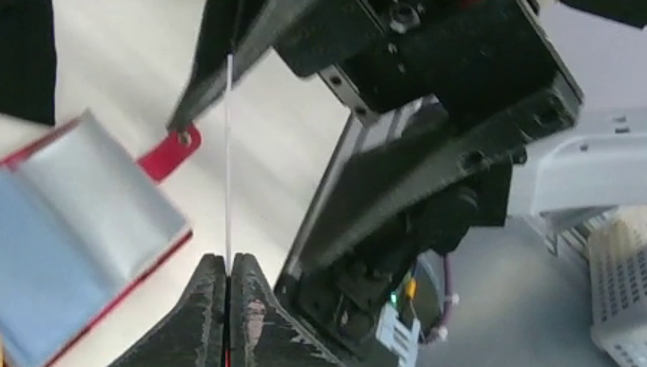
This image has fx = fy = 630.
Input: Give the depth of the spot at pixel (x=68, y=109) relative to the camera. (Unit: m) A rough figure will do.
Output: 0.38 meters
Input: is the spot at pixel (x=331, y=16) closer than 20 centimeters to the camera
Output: nope
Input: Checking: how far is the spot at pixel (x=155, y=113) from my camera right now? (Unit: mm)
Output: 434 millimeters
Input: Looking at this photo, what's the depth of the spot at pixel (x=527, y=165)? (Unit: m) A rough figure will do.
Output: 0.41 meters
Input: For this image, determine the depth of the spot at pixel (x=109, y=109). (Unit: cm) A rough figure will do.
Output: 41 centimeters
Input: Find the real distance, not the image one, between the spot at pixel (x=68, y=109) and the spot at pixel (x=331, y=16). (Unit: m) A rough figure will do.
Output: 0.20 meters
